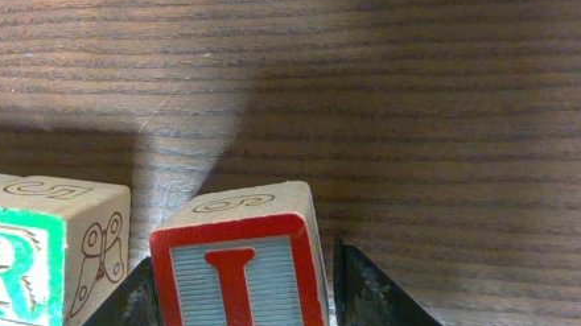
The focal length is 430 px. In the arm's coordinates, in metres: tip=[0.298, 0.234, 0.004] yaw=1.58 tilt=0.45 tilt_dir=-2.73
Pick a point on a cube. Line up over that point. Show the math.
Cube: at (34, 235)
Going straight down, the gripper lands at: (239, 292)
Offset right in the image ≈ -0.039 m
Offset up in the image ≈ 0.014 m
Image right, in the arm's axes = (cos(yaw), sin(yaw)) = (cos(1.58), sin(1.58)) = (-0.009, 1.000)
Image up, in the arm's axes = (-sin(yaw), cos(yaw)) = (-1.000, -0.009)
Move = offset right · image right + offset up · image up = -0.039 · (-0.009, 1.000) + 0.014 · (-1.000, -0.009) = (-0.014, -0.039) m
Target = tip + move = (0.298, 0.234) + (-0.014, -0.039) = (0.284, 0.195) m
Distance to move = √((-0.014)² + (-0.039)²) = 0.041 m
Lined up before moving (within 0.02 m)? 0.041 ≥ 0.02, so no
